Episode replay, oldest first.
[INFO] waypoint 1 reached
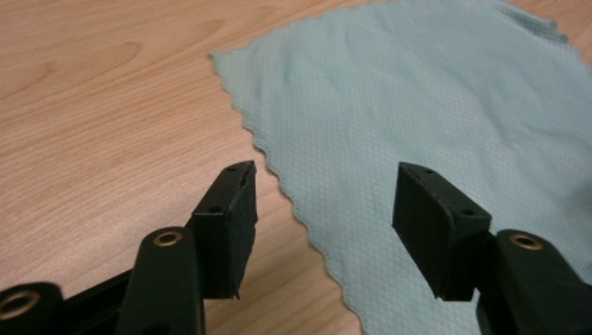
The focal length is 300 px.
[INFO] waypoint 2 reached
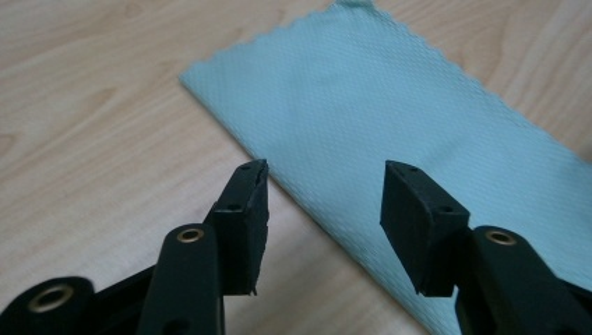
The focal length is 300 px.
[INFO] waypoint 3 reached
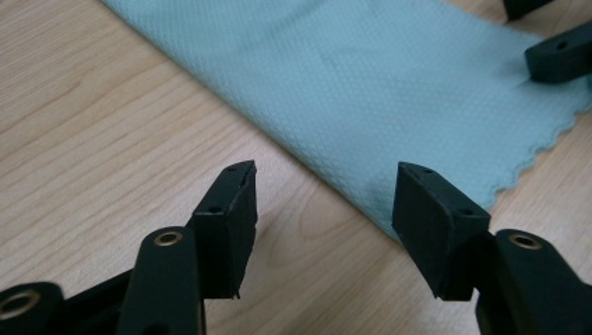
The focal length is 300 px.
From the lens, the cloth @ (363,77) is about 142 mm away.
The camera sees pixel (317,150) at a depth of 124 mm.
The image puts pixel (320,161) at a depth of 122 mm.
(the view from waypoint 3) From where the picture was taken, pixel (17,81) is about 149 mm away.
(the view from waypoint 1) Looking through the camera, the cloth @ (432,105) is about 182 mm away.
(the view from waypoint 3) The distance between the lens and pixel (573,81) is 136 mm.
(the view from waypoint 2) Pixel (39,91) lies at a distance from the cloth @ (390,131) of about 190 mm.
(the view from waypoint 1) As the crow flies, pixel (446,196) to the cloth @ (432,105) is 122 mm.
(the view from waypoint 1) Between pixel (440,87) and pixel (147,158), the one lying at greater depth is pixel (440,87).
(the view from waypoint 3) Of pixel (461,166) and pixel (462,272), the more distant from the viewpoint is pixel (461,166).
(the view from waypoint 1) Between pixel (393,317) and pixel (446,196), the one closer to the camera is pixel (446,196).
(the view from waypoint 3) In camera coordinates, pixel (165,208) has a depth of 119 mm.
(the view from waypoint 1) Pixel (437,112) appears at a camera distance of 180 mm.
